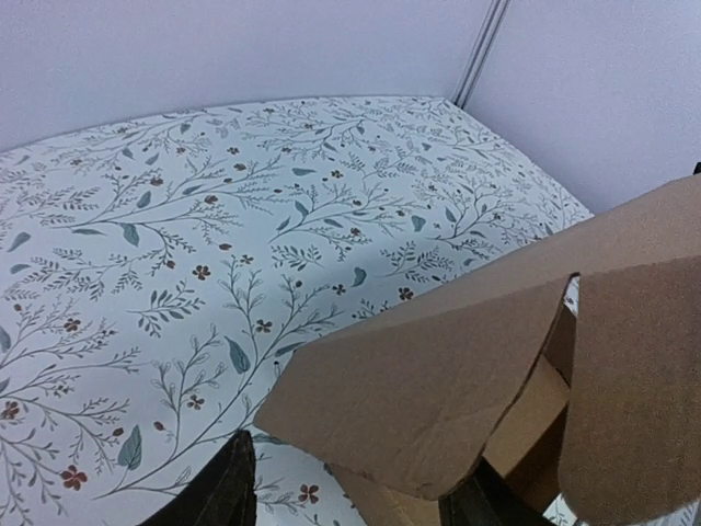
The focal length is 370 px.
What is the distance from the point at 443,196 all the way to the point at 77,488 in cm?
52.7

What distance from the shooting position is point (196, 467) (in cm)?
21.1

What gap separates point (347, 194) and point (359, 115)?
0.251 meters

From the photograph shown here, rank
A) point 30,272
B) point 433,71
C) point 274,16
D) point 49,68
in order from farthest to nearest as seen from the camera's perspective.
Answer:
1. point 433,71
2. point 274,16
3. point 49,68
4. point 30,272

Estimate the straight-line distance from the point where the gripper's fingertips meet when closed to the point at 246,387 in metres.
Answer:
0.191

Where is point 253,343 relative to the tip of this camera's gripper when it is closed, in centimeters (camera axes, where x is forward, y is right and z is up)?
(19.7, -7.6, -1.6)

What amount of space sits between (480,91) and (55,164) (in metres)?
0.911

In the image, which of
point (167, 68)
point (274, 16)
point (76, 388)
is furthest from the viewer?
point (274, 16)

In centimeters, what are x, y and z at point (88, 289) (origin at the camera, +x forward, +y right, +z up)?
(27.5, -22.8, -2.8)

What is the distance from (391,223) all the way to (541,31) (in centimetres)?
64.6

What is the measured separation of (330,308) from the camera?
1.096 ft

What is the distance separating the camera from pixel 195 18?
424 millimetres

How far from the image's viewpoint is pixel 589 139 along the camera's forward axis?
0.656 meters

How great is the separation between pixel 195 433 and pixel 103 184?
30.6cm

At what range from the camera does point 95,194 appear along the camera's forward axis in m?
0.353

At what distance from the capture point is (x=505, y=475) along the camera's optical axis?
25.4 centimetres

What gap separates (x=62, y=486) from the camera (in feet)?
0.550

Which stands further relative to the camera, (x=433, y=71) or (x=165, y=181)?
(x=433, y=71)

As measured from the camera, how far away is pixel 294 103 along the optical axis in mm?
613

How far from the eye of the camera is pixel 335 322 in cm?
32.5

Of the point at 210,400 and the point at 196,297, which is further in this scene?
the point at 196,297

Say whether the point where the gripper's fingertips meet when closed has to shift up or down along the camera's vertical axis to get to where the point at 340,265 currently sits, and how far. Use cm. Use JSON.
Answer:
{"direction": "up", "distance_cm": 4.5}

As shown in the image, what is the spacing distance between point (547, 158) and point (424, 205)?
47.2 cm

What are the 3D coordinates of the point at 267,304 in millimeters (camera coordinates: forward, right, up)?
(320, -69, -41)

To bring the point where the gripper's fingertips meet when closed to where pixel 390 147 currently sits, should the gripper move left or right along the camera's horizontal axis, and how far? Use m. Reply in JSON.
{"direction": "right", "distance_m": 0.069}

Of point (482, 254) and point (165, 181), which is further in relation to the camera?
point (482, 254)

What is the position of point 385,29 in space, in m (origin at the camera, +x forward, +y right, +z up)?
(0.621, 0.072, 0.436)
